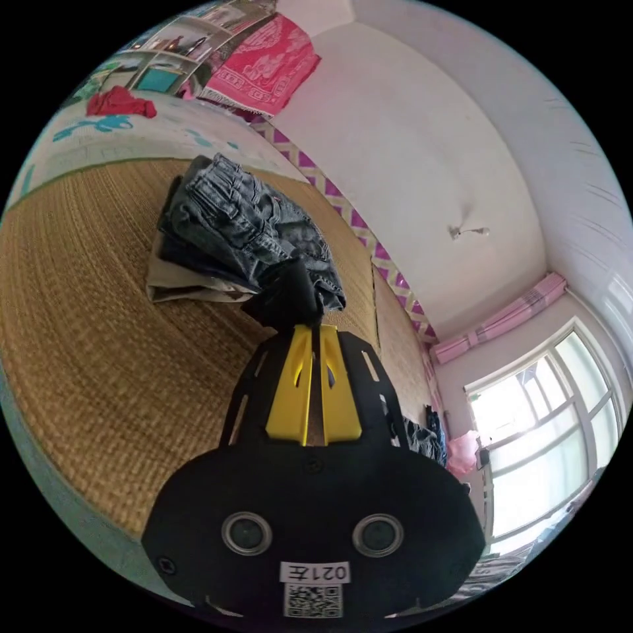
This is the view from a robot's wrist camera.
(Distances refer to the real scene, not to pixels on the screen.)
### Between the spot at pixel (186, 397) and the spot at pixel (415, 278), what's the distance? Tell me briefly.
roughly 260.8 cm

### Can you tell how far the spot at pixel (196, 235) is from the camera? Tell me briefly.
22.9 cm or so.

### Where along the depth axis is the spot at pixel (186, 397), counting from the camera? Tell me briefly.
21.6 cm, roughly.

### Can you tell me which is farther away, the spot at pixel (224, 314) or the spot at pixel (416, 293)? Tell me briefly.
The spot at pixel (416, 293) is further.

